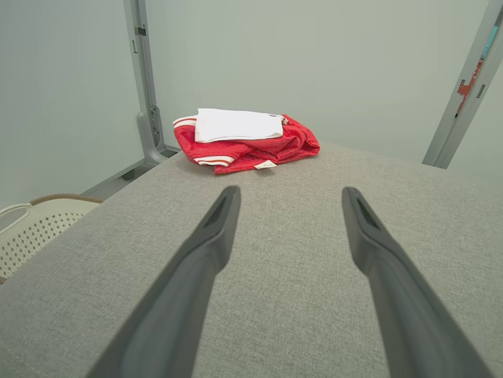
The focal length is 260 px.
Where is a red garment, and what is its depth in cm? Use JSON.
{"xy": [232, 155], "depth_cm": 37.0}
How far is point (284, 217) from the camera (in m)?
0.301
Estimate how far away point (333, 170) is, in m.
0.407
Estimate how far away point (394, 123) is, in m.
0.754
